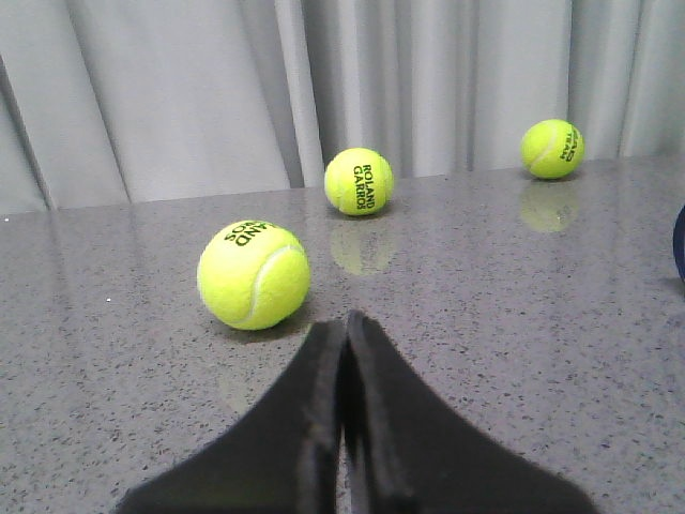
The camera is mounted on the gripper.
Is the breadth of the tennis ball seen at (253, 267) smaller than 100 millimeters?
yes
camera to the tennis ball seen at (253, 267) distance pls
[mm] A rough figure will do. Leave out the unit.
302
